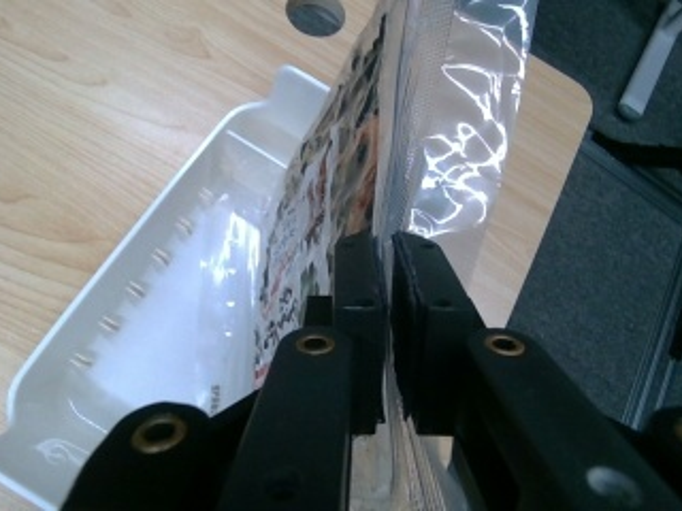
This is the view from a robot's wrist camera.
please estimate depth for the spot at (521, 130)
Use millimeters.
~382 mm

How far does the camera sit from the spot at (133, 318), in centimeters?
~28.6 cm

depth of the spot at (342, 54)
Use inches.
~14.7 in

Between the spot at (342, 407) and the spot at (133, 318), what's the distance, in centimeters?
~26.2 cm

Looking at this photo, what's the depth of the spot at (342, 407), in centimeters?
~5.8 cm

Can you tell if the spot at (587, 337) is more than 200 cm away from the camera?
no

